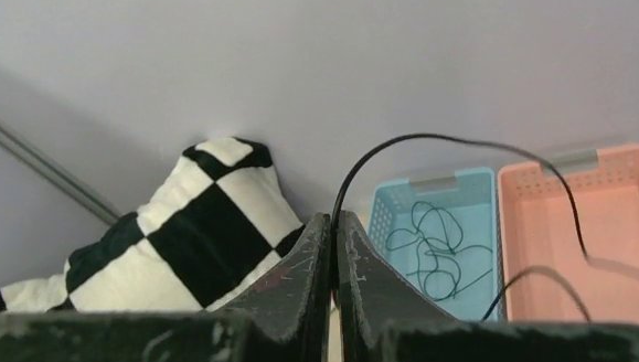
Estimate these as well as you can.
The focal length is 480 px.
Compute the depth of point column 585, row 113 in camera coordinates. 706mm
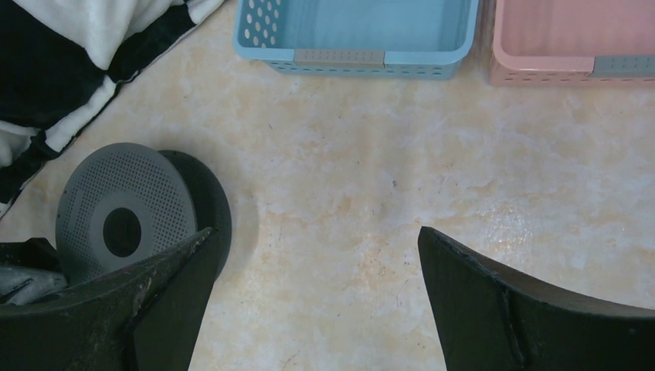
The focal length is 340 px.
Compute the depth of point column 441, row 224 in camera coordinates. 333mm
